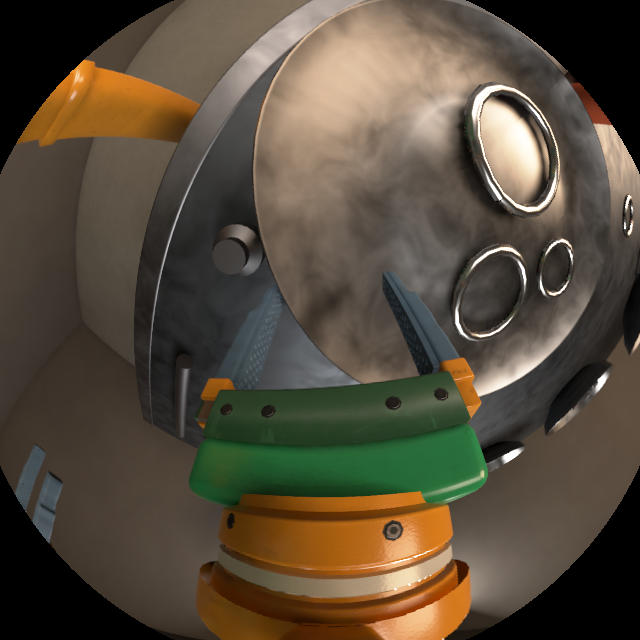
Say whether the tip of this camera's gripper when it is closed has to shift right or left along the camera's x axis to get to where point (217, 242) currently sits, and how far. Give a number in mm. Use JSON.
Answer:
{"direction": "left", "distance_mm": 103}

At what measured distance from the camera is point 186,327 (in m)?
0.25

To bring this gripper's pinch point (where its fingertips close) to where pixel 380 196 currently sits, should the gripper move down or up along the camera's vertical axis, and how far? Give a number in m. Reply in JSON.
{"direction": "up", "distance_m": 0.079}

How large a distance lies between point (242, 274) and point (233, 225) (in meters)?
0.05

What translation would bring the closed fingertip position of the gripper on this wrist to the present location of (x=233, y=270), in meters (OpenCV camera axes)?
(-0.085, -0.017, 0.005)

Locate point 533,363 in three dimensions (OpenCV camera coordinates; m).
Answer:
(0.340, 0.069, 0.209)

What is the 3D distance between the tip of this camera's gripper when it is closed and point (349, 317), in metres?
0.04

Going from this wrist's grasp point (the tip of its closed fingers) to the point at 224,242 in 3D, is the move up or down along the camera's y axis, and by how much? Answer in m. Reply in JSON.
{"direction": "up", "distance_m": 0.039}

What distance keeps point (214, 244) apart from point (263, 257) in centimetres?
5.0

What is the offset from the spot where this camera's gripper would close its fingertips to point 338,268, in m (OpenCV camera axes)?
(0.006, -0.018, 0.010)

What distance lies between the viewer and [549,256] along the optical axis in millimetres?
156

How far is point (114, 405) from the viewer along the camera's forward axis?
119.7cm

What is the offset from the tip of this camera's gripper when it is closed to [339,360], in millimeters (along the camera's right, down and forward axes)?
(9, 65, 35)

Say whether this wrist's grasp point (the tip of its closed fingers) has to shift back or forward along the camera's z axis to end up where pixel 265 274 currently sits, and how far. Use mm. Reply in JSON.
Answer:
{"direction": "forward", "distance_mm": 43}

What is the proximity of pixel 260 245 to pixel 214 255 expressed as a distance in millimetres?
42

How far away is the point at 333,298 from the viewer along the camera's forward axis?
186mm

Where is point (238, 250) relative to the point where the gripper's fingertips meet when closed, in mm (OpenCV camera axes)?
(-77, -32, -5)

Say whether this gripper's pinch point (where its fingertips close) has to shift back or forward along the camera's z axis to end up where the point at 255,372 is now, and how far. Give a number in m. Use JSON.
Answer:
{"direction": "back", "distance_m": 0.064}

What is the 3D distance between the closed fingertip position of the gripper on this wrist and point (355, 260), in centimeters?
3.5

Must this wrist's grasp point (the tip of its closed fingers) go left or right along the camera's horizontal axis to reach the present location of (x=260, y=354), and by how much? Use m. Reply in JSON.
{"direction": "left", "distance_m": 0.042}
